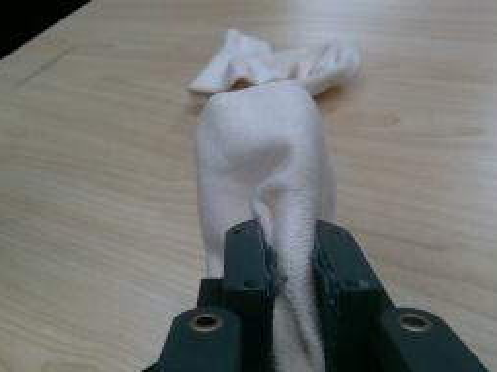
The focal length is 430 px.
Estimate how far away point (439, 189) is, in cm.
22.4
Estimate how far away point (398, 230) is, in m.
0.211
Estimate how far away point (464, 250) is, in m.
0.197
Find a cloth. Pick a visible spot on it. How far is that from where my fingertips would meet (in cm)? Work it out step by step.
Where the fingertips would meet: at (284, 258), depth ≈ 11.2 cm
Cloth: at (244, 63), depth ≈ 29.3 cm
Ahead = object depth − fingertip depth = 29.3 − 11.2 = 18.1 cm
Right of the fingertips ≈ -1.3 cm
Down from the fingertips ≈ -12.4 cm
Straight-line distance = √(ahead² + right² + down²) = √(18.1² + (-1.3)² + (-12.4)²) = 22.0 cm
